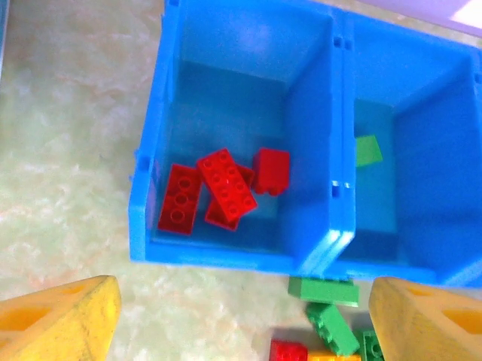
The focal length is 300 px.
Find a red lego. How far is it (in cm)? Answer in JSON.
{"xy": [179, 206], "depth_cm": 28.6}
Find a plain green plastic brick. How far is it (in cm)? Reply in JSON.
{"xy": [312, 289], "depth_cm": 28.7}
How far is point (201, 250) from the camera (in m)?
0.249
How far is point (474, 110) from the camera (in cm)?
28.2
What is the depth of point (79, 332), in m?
0.073
